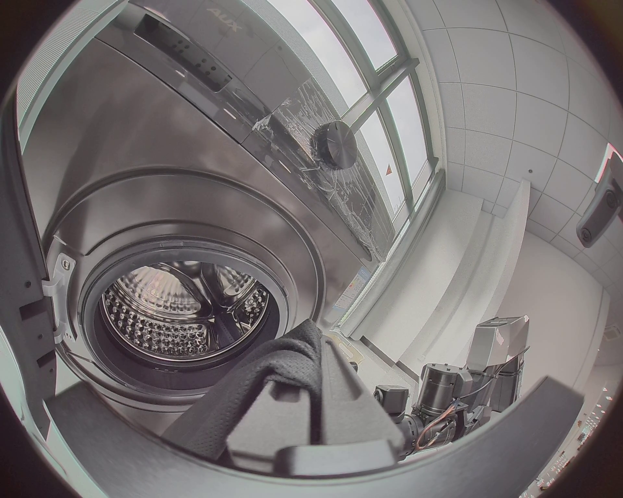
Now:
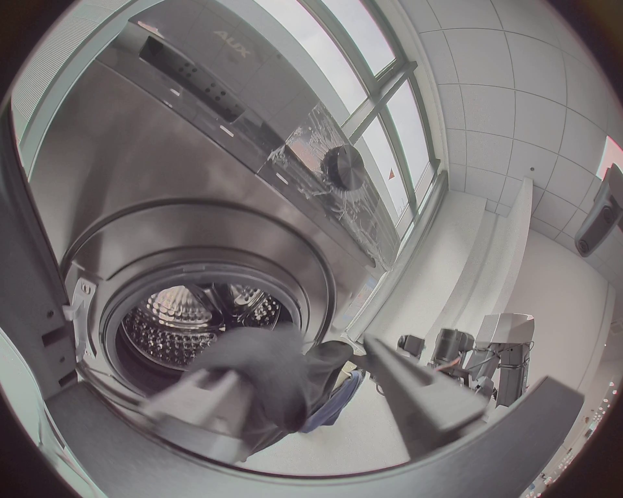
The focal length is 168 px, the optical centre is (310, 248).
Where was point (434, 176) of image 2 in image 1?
[432, 174]
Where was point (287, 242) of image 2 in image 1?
[273, 222]
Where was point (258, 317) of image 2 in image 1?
[248, 308]
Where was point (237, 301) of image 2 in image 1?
[226, 291]
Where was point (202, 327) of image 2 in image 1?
[191, 318]
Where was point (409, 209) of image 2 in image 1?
[406, 206]
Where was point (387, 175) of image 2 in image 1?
[384, 171]
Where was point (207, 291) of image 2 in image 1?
[196, 280]
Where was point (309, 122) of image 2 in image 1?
[299, 96]
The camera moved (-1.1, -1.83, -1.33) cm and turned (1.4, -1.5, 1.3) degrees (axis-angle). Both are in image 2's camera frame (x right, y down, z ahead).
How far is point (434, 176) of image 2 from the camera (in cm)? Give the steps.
Match in image 1: (432, 174)
Lens distortion: too large to triangulate
Depth: about 204.8 cm
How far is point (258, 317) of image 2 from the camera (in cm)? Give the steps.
Match in image 1: (248, 308)
Lens distortion: small
Without the rotation = (248, 308) rotated by (-1.4, 1.5, -1.3) degrees = (254, 313)
Parallax in x = 254 - 258 = -4 px, too small to triangulate
Depth: about 56.8 cm
